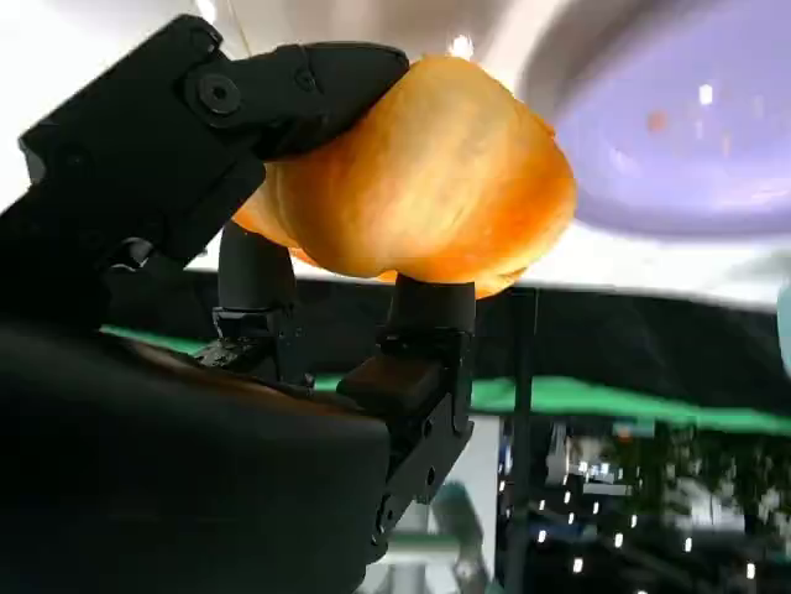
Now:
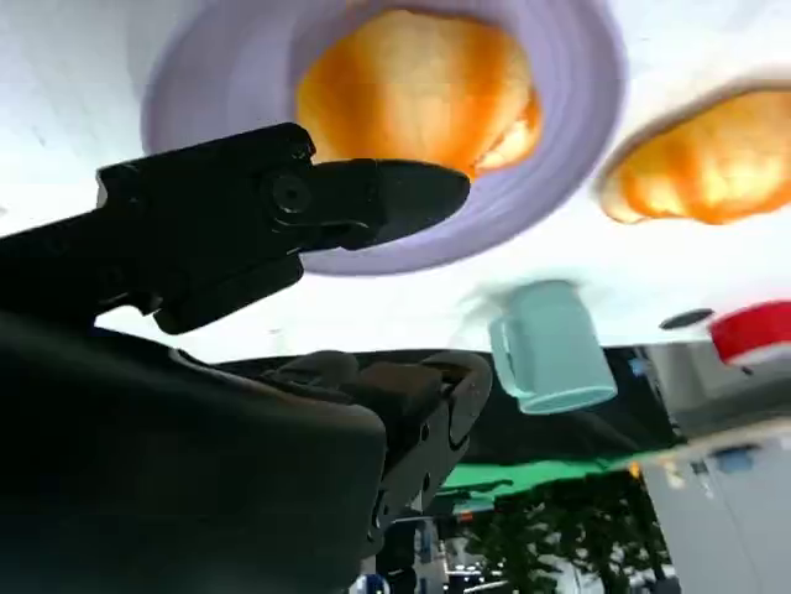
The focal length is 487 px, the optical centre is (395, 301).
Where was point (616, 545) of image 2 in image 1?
[772, 489]
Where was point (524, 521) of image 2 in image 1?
[668, 443]
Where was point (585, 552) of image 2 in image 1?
[731, 486]
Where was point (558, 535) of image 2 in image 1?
[700, 462]
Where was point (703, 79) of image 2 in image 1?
out of view
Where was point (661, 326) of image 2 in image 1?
out of view
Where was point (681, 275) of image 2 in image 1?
out of view
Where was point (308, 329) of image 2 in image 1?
[552, 261]
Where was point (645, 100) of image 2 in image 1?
out of view
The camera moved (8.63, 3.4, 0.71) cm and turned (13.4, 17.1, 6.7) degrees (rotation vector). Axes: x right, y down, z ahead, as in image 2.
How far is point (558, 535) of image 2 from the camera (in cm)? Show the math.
In image 1: (700, 462)
Lens distortion: small
With the camera's turn undone = (700, 462) rotated by (-13.4, -17.1, -6.7) degrees = (565, 540)
Disparity in x = 565 − 558 = 7 px, too small to triangulate
Depth by eye ≈ 349.1 cm
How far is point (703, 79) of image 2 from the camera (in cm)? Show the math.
In image 1: out of view, so can't triangulate
Depth by eye ≈ 22.1 cm
